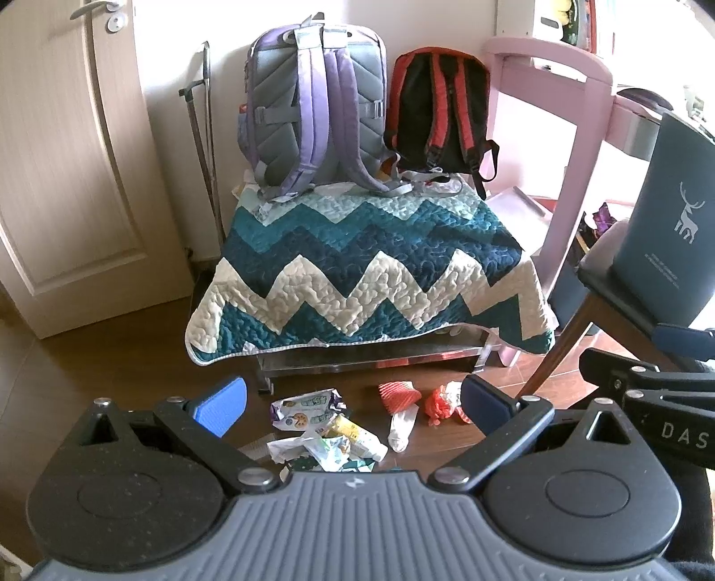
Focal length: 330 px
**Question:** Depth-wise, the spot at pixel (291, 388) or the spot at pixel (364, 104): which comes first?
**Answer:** The spot at pixel (364, 104), by the look of it.

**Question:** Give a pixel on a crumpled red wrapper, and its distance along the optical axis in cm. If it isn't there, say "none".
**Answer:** (440, 404), 75.3 cm

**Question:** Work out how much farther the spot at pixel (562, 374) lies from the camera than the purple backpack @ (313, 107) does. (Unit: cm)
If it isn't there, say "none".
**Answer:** 24.9 cm.

